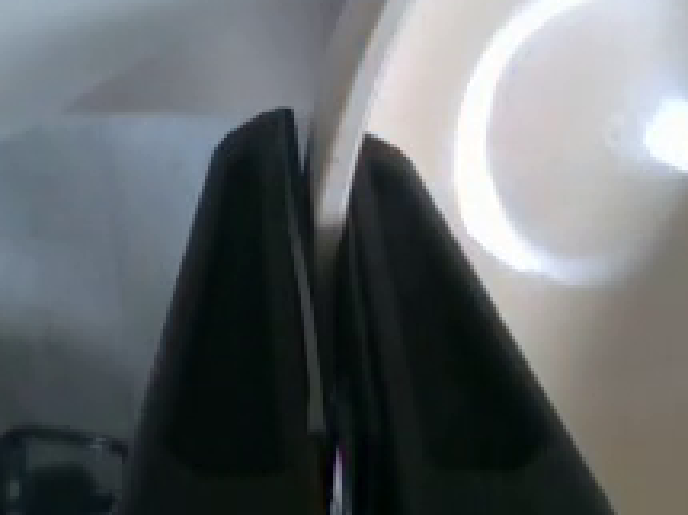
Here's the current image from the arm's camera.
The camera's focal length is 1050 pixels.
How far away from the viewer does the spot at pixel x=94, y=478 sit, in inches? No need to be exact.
Close to 24 inches.
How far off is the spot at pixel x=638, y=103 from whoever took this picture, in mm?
The spot at pixel x=638, y=103 sits about 177 millimeters away.
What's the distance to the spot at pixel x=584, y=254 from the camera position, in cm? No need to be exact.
That's 18 centimeters.
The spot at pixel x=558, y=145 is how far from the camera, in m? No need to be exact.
Roughly 0.17 meters from the viewpoint.
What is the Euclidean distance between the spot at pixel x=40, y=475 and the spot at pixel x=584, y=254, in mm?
~465 millimeters
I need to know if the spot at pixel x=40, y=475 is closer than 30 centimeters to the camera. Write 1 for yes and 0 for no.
0
